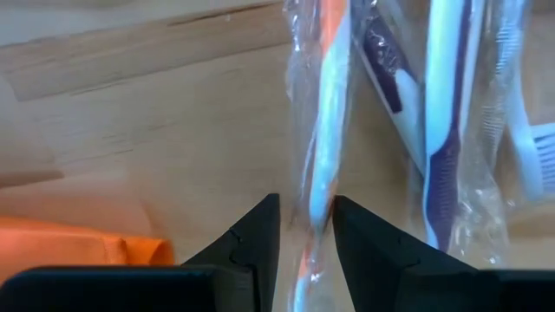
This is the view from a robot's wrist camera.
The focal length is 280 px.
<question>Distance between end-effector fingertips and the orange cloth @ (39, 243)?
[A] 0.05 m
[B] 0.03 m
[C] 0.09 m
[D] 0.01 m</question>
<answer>C</answer>
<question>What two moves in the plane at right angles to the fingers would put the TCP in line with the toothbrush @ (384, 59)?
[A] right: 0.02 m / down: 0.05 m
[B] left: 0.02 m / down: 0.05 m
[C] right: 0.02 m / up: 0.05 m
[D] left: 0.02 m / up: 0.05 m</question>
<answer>C</answer>
